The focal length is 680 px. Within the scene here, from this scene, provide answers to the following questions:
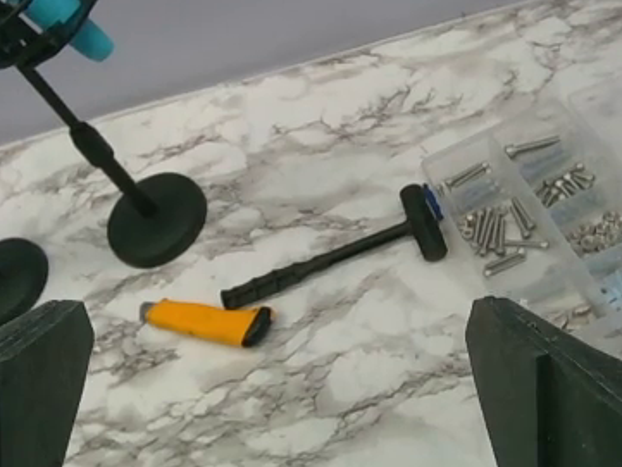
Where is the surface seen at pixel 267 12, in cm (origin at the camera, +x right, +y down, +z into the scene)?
(-4.6, -23.4, 71.6)

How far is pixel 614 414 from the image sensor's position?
8.3cm

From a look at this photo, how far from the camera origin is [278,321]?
597 millimetres

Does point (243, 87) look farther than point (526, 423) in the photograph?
Yes

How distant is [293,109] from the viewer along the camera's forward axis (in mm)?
727

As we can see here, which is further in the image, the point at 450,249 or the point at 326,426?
the point at 450,249

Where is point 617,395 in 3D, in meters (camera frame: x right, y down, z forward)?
(0.040, 0.021, 0.088)

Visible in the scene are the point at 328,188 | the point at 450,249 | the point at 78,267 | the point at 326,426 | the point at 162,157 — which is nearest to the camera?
the point at 326,426

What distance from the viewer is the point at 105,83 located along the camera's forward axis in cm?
79.0

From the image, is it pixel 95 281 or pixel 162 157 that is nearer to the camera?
pixel 95 281

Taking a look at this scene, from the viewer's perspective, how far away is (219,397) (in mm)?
576

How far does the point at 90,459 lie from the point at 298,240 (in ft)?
0.874

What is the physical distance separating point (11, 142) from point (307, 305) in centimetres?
49.7

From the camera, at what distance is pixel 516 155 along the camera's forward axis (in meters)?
0.594

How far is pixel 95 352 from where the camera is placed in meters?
0.641

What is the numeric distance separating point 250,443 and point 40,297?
0.980 feet

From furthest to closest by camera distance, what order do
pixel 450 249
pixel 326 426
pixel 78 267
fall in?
1. pixel 78 267
2. pixel 450 249
3. pixel 326 426

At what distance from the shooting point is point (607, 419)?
0.084m

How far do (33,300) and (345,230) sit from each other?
1.097 ft

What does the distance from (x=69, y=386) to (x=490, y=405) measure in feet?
0.279

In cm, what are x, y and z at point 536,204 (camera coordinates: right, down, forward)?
(18.7, -2.4, 56.3)

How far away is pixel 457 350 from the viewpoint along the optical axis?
533 millimetres

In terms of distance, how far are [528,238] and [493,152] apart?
0.091 metres
